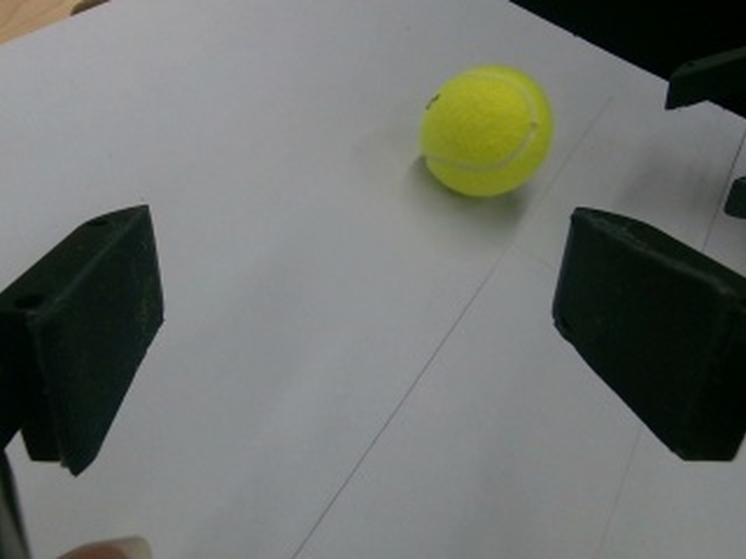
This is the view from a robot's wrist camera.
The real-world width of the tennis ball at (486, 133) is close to 6.3 cm.
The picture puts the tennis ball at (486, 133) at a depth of 23.9 cm.
